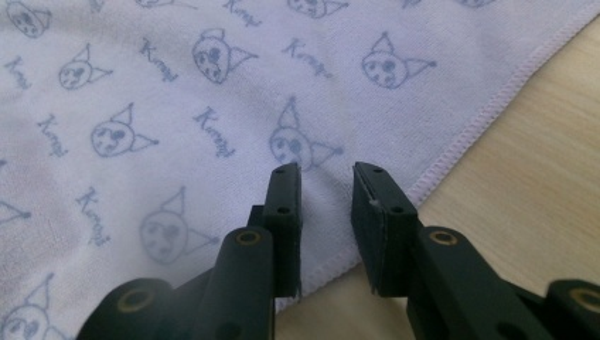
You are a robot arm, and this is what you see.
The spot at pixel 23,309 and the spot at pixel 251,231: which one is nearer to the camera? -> the spot at pixel 251,231
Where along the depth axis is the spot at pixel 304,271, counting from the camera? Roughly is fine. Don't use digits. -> ten centimetres
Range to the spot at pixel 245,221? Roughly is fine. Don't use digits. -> eleven centimetres
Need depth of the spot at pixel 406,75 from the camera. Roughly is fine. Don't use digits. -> twelve centimetres
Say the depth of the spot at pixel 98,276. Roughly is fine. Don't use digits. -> eleven centimetres
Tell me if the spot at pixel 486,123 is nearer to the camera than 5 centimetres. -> nope
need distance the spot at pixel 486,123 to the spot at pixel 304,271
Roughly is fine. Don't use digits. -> eight centimetres
